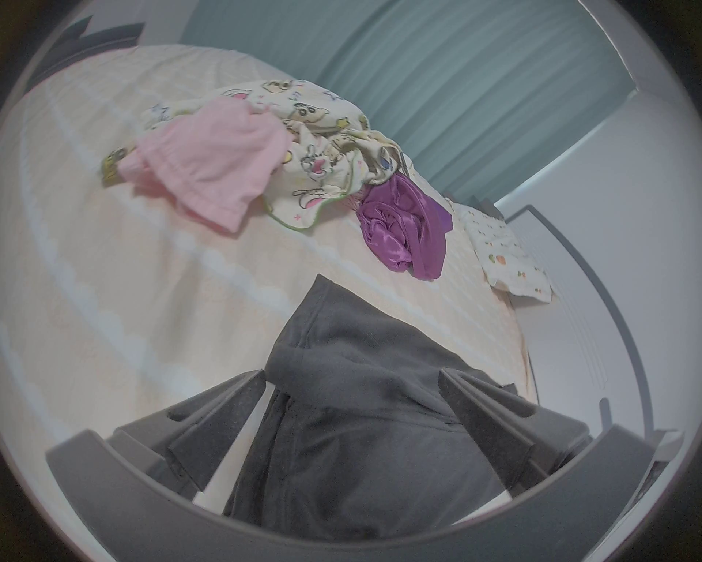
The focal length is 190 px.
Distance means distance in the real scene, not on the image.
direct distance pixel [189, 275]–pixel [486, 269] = 81.1 cm
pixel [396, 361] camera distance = 16.1 cm
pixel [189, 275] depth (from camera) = 10.5 cm
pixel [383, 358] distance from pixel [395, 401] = 3.7 cm
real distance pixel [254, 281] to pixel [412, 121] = 147.9 cm
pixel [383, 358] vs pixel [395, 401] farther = Pixel [383, 358]
